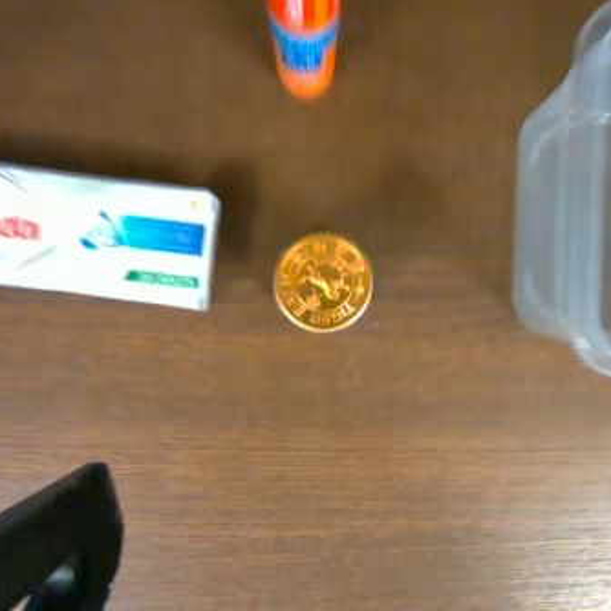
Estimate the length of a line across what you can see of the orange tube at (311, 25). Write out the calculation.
Physical size ≈ 2.4 cm
Opposite edges: (271, 25), (337, 25)
Apparent size = 337 - 271 = 66 px
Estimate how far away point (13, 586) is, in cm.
7.0
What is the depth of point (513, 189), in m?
0.301
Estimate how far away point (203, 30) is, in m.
0.283
